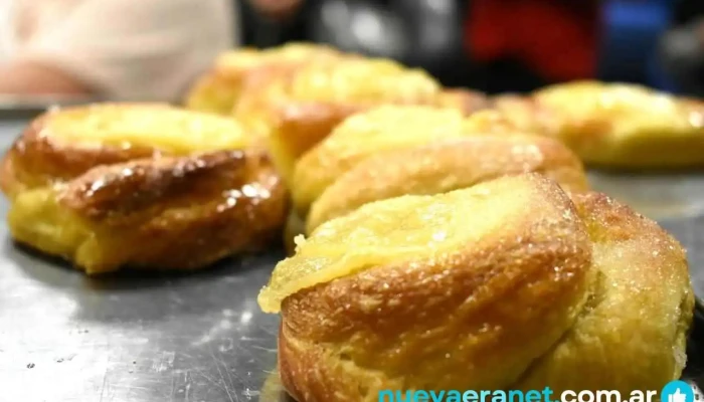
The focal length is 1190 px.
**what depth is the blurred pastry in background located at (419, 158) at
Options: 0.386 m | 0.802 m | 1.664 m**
0.386 m

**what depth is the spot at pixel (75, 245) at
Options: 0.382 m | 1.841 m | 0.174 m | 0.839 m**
0.382 m

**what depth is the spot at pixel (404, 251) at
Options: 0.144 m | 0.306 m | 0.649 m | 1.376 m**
0.306 m

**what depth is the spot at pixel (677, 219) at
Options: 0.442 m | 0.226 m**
0.442 m

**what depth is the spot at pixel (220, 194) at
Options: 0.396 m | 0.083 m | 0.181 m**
0.396 m

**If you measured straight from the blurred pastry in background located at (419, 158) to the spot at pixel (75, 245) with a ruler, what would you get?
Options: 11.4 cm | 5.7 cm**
11.4 cm

